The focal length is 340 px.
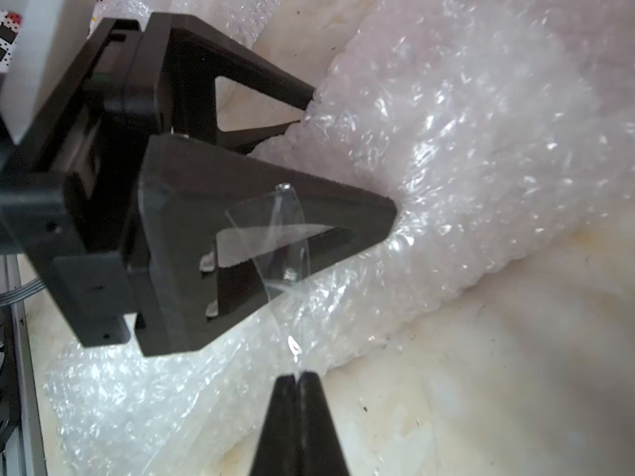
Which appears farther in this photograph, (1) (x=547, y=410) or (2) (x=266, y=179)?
(1) (x=547, y=410)

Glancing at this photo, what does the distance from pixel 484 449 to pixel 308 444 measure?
0.112m

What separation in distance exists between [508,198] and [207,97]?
122 millimetres

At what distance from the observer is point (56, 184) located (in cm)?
6.7

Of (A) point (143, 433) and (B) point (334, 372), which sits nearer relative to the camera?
(A) point (143, 433)

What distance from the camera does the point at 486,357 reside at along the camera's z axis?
0.159m

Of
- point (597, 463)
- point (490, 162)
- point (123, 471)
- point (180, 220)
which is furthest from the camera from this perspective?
point (123, 471)

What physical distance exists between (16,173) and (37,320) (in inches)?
17.96

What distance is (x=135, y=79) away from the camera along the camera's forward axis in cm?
9.3

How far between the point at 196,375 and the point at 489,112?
0.140 metres

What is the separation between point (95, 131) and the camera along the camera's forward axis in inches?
3.33

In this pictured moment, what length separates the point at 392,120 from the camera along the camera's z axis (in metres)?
0.116

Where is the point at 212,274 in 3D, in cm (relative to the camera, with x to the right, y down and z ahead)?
(-2.9, 0.9, 9.4)

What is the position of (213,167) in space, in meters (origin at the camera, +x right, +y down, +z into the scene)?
(-0.026, -0.016, 0.081)

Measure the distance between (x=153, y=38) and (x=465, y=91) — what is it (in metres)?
0.106

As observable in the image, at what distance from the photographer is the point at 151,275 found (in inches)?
3.33

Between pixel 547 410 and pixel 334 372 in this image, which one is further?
pixel 334 372

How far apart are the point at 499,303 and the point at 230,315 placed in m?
0.120

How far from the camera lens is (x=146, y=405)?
14.7cm

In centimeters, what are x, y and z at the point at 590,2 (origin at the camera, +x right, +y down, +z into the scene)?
(7.4, -6.0, 9.5)

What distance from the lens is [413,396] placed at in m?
0.169

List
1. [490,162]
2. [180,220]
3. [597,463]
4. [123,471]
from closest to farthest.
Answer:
[180,220] < [490,162] < [597,463] < [123,471]

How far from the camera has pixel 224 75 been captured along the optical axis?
0.450 feet
